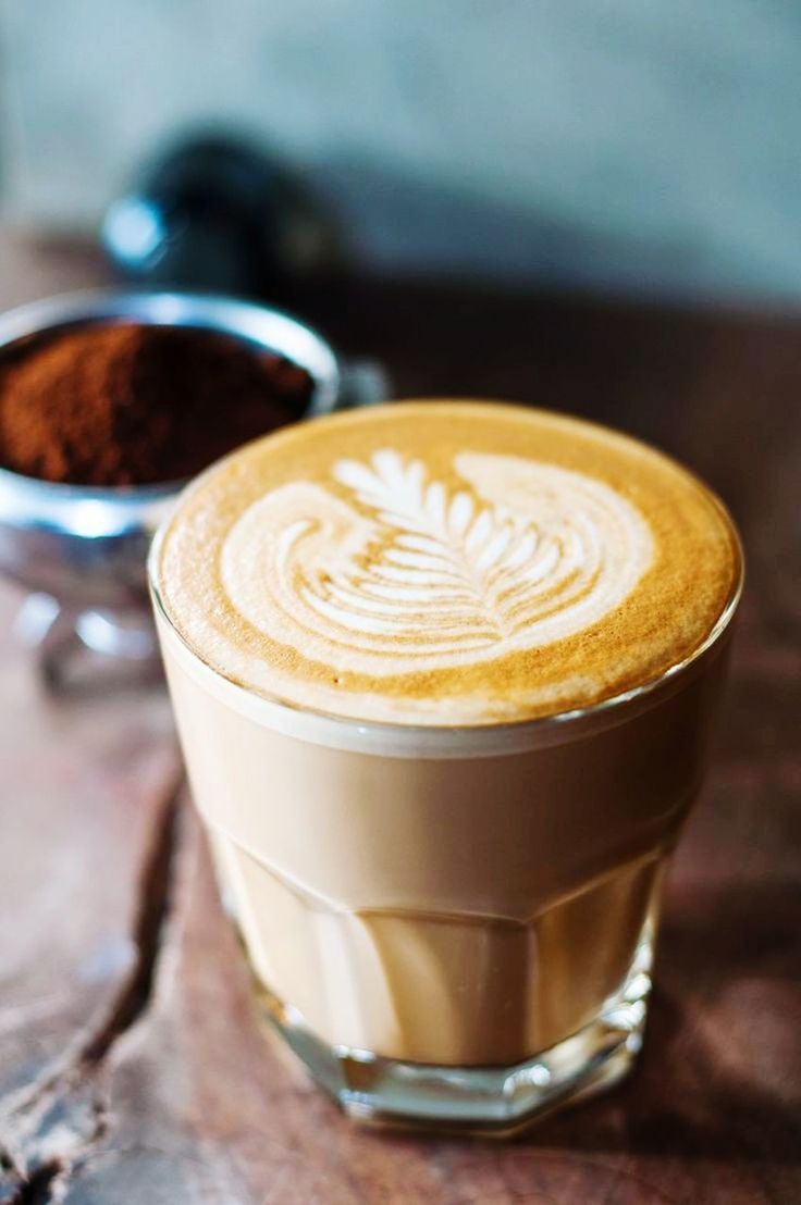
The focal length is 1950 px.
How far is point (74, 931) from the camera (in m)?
0.339
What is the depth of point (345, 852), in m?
0.277
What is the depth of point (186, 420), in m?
0.394
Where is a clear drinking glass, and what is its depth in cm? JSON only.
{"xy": [448, 881], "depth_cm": 27.6}
